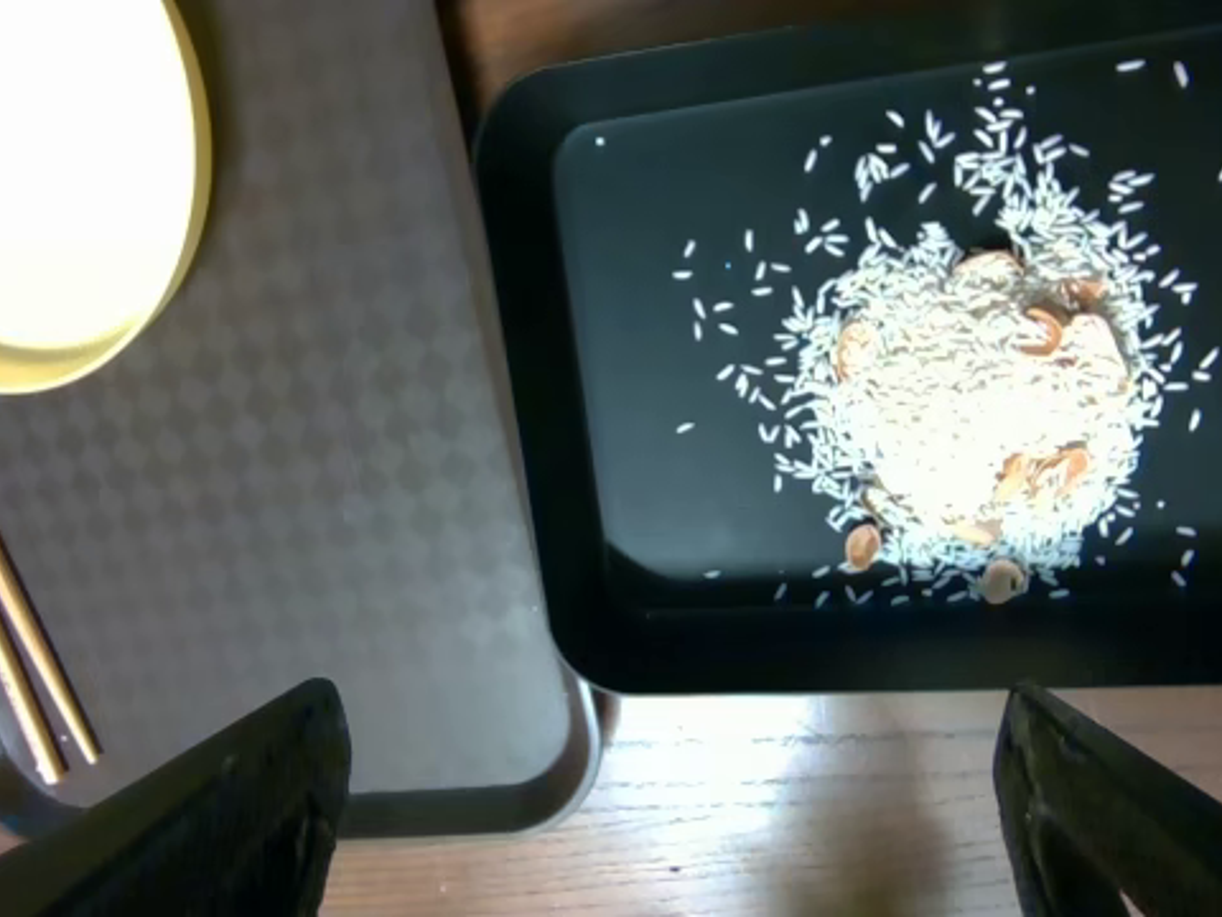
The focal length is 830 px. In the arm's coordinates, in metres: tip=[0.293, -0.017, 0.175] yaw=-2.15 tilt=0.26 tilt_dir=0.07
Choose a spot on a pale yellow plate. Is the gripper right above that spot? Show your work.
Pale yellow plate: pixel (34, 123)
Where the gripper would land: (754, 439)
Gap right in the picture ≈ -0.258 m
Gap up in the picture ≈ 0.105 m
Picture right, in the arm's axes = (cos(yaw), sin(yaw)) = (cos(-2.15), sin(-2.15)) = (-0.547, -0.837)
Picture up, in the arm's axes = (-sin(yaw), cos(yaw)) = (0.837, -0.547)
Move = gap right * picture right + gap up * picture up = -0.258 * (-0.547, -0.837) + 0.105 * (0.837, -0.547) = (0.229, 0.159) m
New position = tip + move = (0.293, -0.017) + (0.229, 0.159) = (0.522, 0.142) m
Distance to move = sqrt(0.229^2 + 0.159^2) = 0.279 m
Lined up (within 0.02 m)? 0.279 >= 0.02, so no
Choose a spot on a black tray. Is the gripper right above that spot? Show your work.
Black tray: pixel (645, 149)
Where the gripper would land: (754, 439)
Gap right in the picture ≈ -0.036 m
Gap up in the picture ≈ 0.091 m
Picture right, in the arm's axes = (cos(yaw), sin(yaw)) = (cos(-2.15), sin(-2.15)) = (-0.547, -0.837)
Picture up, in the arm's axes = (-sin(yaw), cos(yaw)) = (0.837, -0.547)
Move = gap right * picture right + gap up * picture up = -0.036 * (-0.547, -0.837) + 0.091 * (0.837, -0.547) = (0.096, -0.020) m
New position = tip + move = (0.293, -0.017) + (0.096, -0.020) = (0.389, -0.037) m
Distance to move = sqrt(0.096^2 + (-0.020)^2) = 0.098 m
Lined up (within 0.02 m)? 0.098 >= 0.02, so no
